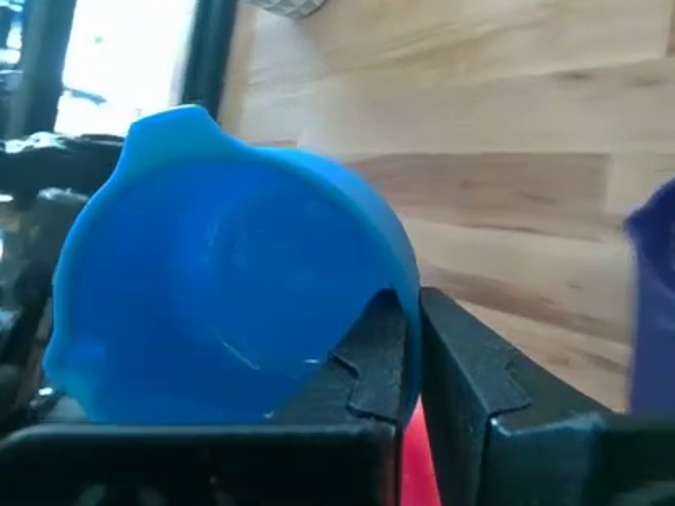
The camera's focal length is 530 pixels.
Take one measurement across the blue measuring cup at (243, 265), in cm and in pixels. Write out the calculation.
Actual size ≈ 7.3 cm
Edges: (57, 265), (415, 265)
Size in pixels = 415 - 57 = 358 px
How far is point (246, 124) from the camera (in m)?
0.55
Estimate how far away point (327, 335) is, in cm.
13.1
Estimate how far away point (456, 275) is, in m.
0.32
